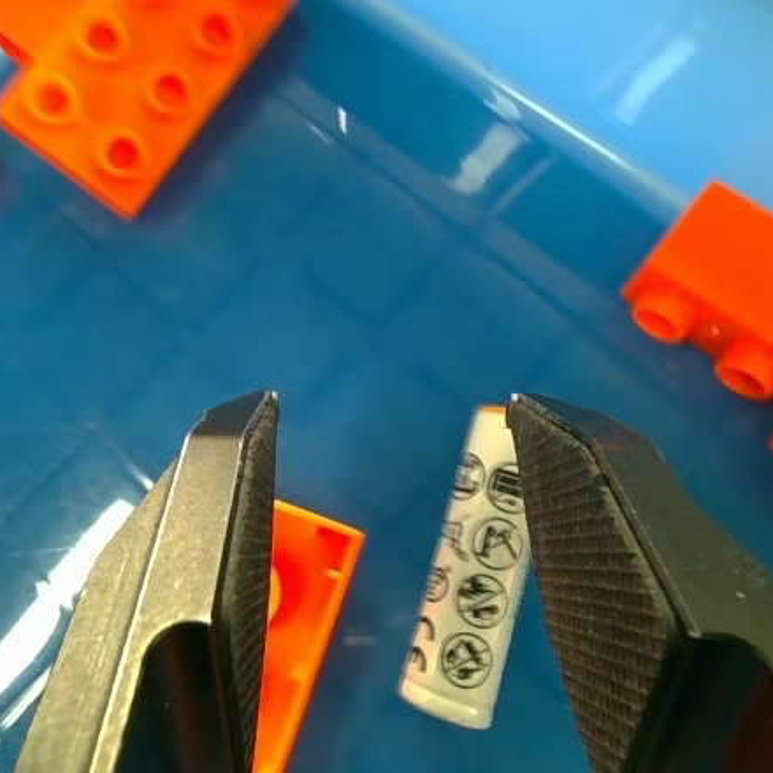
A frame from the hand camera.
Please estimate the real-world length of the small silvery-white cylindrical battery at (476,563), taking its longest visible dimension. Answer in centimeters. Somewhere around 4.6 cm.
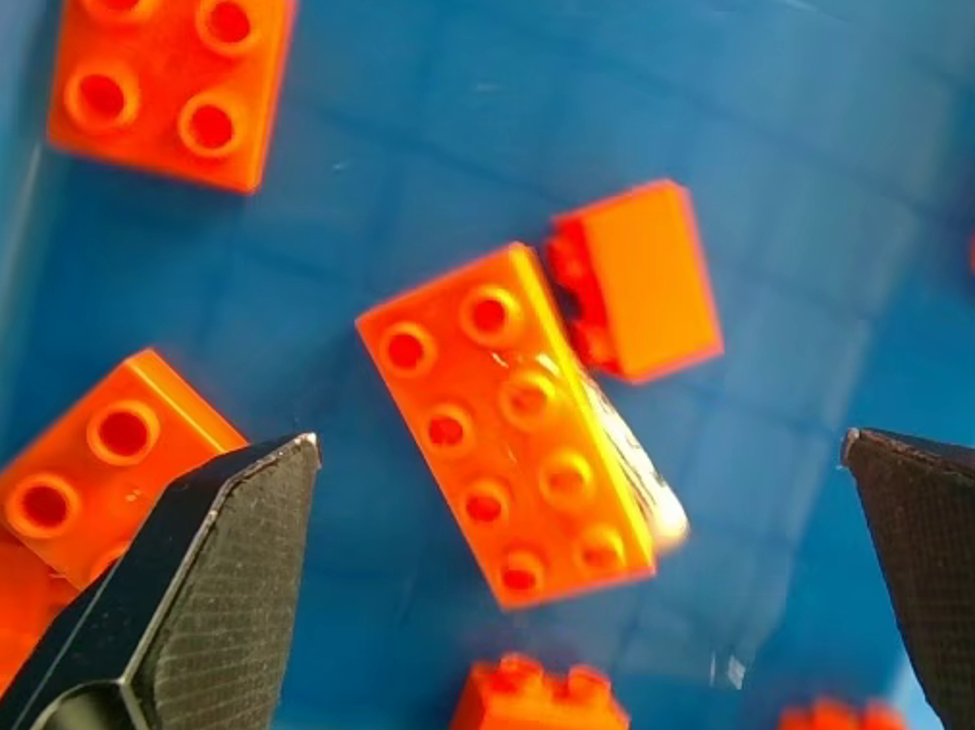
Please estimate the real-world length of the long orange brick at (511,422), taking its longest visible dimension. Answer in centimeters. Somewhere around 6.1 cm.
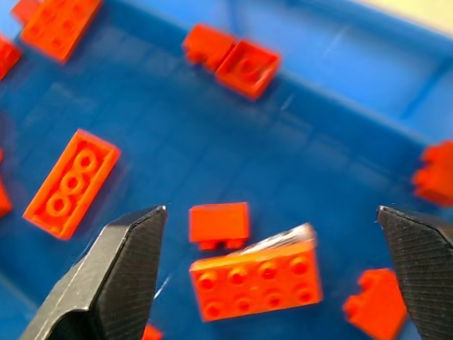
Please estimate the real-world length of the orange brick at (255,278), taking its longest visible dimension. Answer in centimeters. Somewhere around 5.8 cm.
